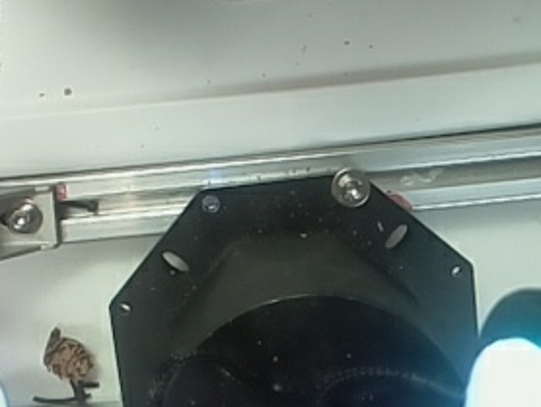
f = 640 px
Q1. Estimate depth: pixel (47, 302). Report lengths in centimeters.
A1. 28.4cm

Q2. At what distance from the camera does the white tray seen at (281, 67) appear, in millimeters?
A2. 275mm

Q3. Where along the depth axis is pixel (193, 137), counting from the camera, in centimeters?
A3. 27.4cm

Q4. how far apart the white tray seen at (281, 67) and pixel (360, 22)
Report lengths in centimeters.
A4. 4.0cm

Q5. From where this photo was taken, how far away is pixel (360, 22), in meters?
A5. 0.276m

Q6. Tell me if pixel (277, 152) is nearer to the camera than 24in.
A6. yes

